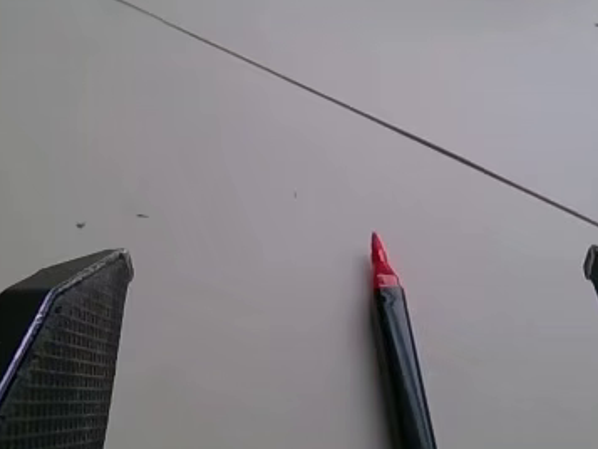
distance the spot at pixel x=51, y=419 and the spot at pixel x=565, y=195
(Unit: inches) 9 inches
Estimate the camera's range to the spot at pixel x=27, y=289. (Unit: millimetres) 77 millimetres
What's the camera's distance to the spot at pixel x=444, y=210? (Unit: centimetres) 24 centimetres
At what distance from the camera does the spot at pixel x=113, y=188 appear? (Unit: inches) 9 inches
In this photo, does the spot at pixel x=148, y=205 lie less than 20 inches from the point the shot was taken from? yes
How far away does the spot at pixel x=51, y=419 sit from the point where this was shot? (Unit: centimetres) 7 centimetres
